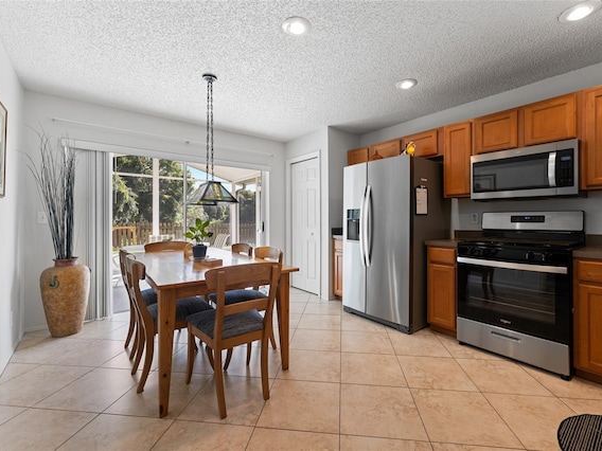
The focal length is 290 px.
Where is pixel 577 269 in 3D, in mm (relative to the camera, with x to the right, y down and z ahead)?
(1951, 310, 1979)

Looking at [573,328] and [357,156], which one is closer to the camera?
[573,328]

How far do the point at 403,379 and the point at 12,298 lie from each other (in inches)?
129

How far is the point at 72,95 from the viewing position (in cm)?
317

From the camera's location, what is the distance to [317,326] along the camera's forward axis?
315cm

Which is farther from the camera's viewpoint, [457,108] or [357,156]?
[357,156]

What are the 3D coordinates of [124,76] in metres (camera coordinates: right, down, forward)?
(-1.59, -1.35, 2.73)

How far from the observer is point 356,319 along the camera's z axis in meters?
3.38

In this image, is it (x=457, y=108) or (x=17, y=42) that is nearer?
(x=17, y=42)

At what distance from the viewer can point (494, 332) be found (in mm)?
2379

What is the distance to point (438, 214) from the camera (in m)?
3.15

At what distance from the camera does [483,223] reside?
292cm

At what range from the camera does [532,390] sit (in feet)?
6.23

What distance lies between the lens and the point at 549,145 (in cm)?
229

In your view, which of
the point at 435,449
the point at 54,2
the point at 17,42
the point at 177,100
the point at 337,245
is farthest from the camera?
the point at 337,245

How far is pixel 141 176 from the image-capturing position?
13.6 ft

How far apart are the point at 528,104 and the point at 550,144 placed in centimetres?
48

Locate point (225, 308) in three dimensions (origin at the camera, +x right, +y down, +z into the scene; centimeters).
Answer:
(-44, 49, 175)

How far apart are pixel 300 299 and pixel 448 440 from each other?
282cm

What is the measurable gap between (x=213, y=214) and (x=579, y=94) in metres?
4.39

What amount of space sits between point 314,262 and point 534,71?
10.8 feet

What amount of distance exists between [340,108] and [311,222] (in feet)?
5.65

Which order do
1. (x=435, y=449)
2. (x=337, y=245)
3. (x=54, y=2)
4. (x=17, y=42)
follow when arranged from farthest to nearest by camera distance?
1. (x=337, y=245)
2. (x=17, y=42)
3. (x=54, y=2)
4. (x=435, y=449)
